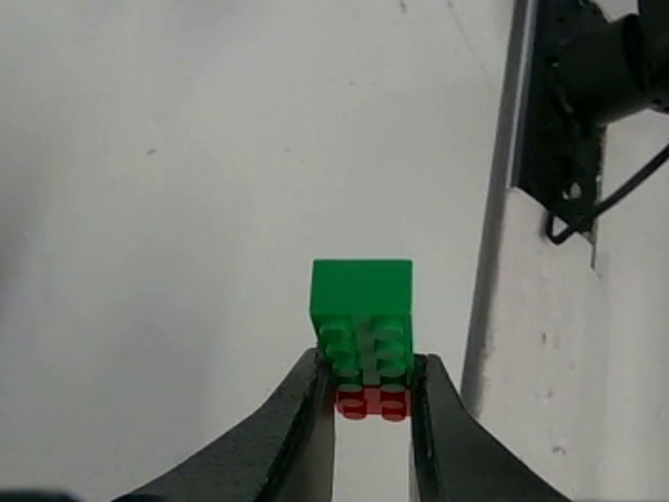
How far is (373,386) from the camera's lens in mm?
120

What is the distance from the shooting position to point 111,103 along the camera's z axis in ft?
0.992

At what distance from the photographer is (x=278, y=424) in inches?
4.03

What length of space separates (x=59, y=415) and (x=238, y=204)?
0.114 metres

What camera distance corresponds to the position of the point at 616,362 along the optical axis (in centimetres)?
50.4

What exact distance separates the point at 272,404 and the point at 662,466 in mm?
493

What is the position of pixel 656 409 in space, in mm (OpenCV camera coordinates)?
(238, 117, 526)

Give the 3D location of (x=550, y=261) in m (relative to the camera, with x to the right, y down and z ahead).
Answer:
(0.137, 0.007, 0.462)

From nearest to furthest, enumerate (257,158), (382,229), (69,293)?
(69,293) < (257,158) < (382,229)

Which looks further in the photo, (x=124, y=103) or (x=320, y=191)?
(x=320, y=191)

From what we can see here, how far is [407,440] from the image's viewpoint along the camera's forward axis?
0.313 ft

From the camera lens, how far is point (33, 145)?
0.916 feet

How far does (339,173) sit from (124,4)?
0.121 m

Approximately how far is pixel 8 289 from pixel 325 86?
184 millimetres

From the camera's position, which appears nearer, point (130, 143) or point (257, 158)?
point (130, 143)

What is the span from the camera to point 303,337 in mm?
334

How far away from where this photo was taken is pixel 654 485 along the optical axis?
1.653 ft

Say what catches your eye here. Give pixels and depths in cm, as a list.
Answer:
- red lego [373, 405]: 11.0 cm
- green lego [362, 314]: 11.1 cm
